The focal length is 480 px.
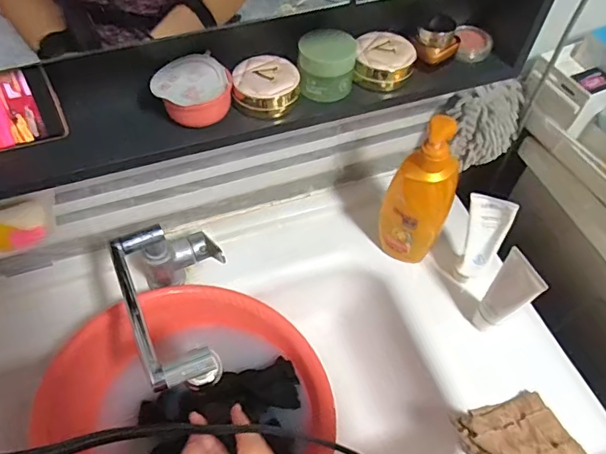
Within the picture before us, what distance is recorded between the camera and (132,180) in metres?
0.623

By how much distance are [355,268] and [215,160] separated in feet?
0.963

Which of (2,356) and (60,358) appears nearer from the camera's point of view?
(60,358)

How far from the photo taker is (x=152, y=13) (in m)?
0.810

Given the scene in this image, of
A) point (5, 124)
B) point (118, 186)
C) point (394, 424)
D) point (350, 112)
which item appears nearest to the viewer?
point (5, 124)

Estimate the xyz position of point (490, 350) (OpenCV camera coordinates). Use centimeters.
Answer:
(28.0, 18.5, 71.3)

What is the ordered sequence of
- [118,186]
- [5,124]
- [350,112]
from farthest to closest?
1. [118,186]
2. [350,112]
3. [5,124]

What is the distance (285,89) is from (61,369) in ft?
1.398

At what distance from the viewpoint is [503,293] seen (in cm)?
60.4

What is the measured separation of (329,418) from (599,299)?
413 mm

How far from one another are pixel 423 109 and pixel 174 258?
0.430m

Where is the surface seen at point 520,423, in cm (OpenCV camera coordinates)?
(27.2, 24.6, 59.6)

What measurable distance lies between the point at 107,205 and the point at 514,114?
59.9 cm

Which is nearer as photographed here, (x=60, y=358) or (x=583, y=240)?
(x=60, y=358)

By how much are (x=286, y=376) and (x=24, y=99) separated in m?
0.471

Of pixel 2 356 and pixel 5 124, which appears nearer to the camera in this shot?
pixel 5 124

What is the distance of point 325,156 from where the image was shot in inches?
28.35

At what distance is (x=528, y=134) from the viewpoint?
28.56 inches

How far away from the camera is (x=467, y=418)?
0.597 meters

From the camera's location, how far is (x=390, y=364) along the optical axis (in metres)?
0.721

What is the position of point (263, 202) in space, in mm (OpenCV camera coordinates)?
(-62, -38, 747)

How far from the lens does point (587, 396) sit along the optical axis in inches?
24.63

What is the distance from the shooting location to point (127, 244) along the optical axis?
22.17 inches
